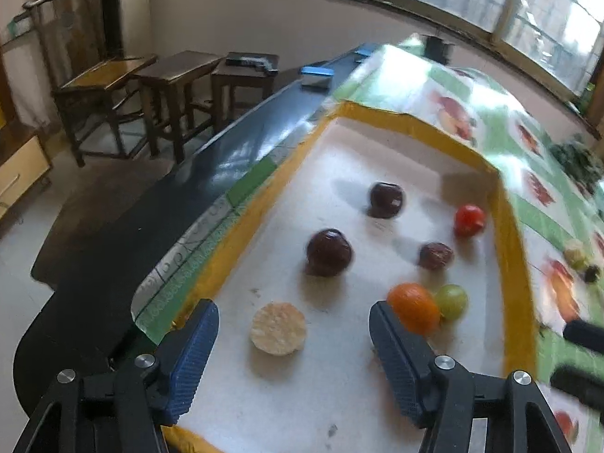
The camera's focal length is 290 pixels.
Input: Check whether the width of the pale round slice at (279,326) is under 0.7 inches. Write 1 for yes and 0 for no.
Output: 0
Input: Give me the range from the camera to the pale round slice at (279,326). (Unit: inches) Round it. Answer in a sentence.
Output: I'd say 6 inches.
